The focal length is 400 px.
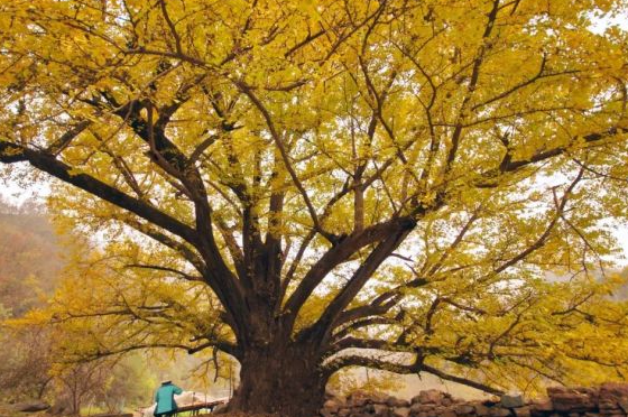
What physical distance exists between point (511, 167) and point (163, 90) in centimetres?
385

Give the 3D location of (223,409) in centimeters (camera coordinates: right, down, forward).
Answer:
(-153, 340, 682)

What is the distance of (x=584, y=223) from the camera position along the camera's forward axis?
4.90 metres

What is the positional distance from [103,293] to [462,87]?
7.35m

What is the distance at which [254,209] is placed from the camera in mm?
6212

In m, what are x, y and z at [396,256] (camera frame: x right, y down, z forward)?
(1.31, 0.76, 6.49)

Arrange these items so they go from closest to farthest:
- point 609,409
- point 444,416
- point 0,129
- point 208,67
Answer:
point 208,67, point 0,129, point 609,409, point 444,416

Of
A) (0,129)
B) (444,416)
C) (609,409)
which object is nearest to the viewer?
(0,129)

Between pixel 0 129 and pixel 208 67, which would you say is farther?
pixel 0 129

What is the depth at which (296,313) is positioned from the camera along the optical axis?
6.46 metres

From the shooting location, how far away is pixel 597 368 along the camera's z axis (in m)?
4.81

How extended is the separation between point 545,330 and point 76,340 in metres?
8.09

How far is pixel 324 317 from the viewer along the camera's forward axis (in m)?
6.28

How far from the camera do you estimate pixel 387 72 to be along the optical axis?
4.14 metres

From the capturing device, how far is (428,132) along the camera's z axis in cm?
416

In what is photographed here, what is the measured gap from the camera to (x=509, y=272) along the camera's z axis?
5542 mm

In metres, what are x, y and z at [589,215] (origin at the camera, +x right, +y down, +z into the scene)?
(3.31, 0.09, 4.94)

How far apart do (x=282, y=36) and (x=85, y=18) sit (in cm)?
141

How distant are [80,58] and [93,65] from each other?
0.15 m

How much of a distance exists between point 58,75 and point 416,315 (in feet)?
16.9

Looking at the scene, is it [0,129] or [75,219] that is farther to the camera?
[75,219]

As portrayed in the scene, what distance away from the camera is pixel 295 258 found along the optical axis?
24.2 feet

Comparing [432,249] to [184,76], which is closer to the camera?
[184,76]
